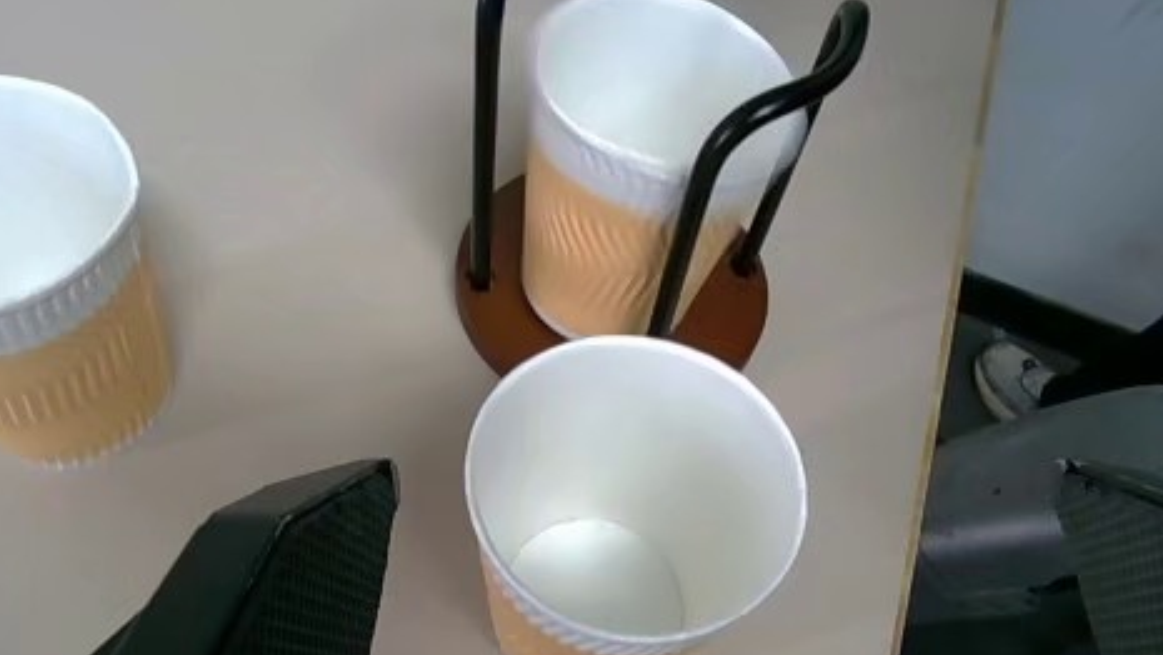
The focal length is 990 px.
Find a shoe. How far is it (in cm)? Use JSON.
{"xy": [1011, 378], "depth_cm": 102.0}
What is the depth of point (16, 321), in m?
0.215
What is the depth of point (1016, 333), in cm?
106.7
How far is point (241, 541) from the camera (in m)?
0.075
